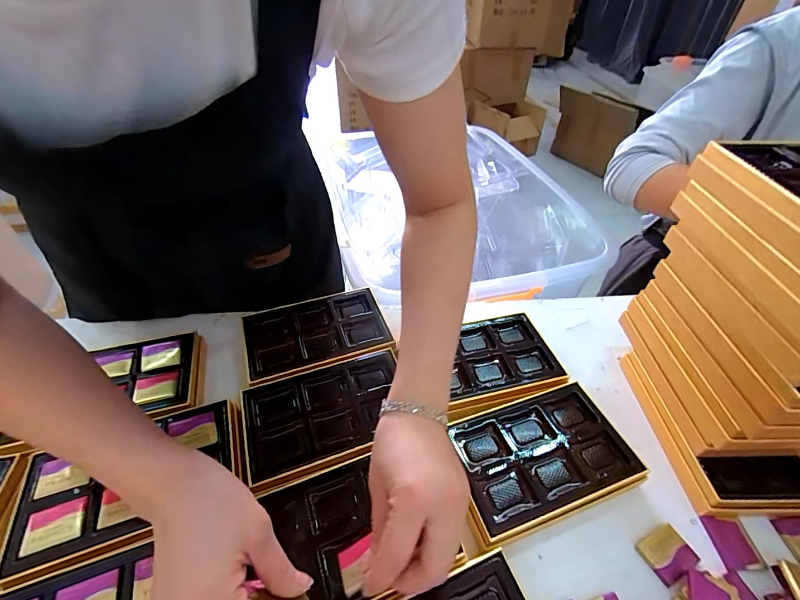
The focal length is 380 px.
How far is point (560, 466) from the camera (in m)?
0.337
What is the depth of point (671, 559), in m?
0.306
